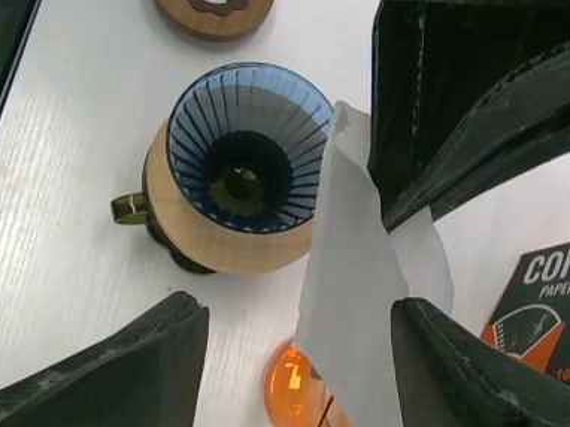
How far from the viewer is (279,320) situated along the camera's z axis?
1.454ft

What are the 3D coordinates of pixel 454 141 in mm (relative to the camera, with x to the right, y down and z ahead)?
(47, -20, 161)

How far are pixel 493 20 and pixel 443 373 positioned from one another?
3.94 inches

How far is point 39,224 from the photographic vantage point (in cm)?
41.6

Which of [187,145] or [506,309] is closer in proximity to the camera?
[187,145]

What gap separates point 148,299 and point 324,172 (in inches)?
10.01

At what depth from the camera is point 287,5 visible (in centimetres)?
50.6

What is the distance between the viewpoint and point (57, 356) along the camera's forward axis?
0.40 m

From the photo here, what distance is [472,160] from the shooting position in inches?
6.60

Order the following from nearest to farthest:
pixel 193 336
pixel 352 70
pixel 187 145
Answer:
pixel 193 336, pixel 187 145, pixel 352 70

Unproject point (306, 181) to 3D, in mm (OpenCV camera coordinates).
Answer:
(13, -18, 338)

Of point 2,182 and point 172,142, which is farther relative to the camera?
point 2,182

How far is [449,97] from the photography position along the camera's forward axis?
0.572 ft

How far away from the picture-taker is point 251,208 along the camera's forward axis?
36.3 cm

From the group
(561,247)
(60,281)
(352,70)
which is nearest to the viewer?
(60,281)

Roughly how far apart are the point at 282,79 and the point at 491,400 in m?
0.27

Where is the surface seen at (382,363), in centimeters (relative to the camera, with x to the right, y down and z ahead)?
(3.4, 5.1, 19.8)

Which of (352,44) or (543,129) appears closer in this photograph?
(543,129)

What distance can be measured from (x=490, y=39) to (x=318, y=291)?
0.319 feet

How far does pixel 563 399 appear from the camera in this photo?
79mm

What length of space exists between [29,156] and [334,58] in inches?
10.10

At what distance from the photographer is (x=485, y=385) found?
3.31 inches

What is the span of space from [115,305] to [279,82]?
7.87 inches
